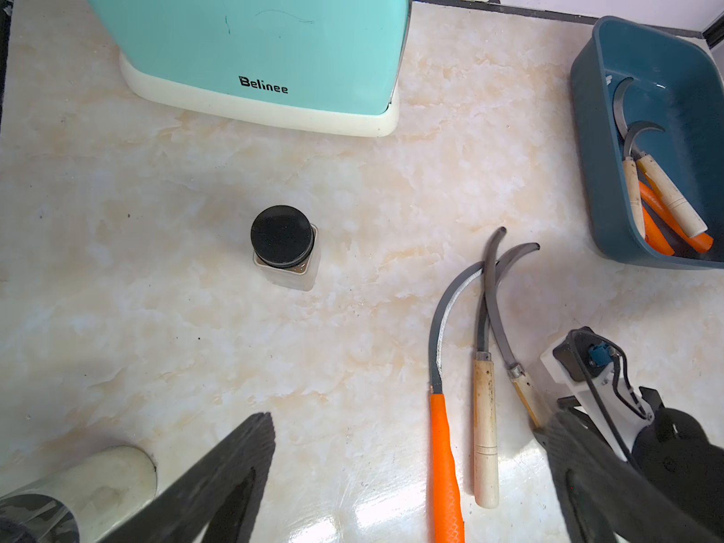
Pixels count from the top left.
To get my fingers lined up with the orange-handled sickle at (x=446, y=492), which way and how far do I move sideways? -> right 3.8 cm
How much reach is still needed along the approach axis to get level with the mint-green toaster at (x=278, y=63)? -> 25.0 cm
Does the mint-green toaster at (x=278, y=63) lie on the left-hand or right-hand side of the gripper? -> left
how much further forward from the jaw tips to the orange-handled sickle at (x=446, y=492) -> 10.0 cm
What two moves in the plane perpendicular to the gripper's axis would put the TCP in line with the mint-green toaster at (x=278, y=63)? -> left 11.3 cm and up 11.2 cm
